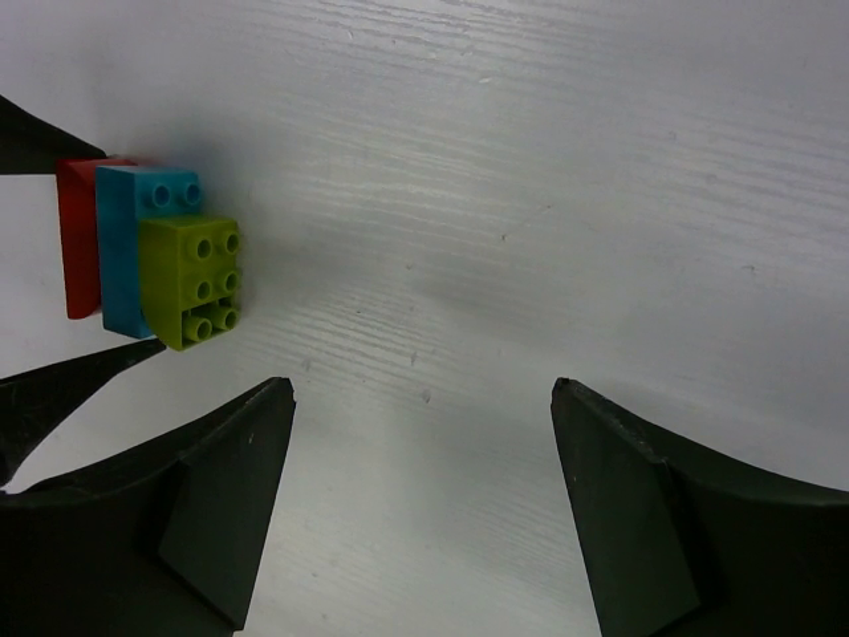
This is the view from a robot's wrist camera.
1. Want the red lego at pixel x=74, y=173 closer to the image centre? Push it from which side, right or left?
left
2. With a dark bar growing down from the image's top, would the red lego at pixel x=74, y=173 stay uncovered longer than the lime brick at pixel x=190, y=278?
no
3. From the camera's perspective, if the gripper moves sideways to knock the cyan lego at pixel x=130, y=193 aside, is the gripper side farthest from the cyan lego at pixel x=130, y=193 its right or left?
right
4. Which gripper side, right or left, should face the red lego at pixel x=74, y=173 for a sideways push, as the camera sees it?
left
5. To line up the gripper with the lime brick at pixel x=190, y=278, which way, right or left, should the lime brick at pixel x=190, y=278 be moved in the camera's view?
right
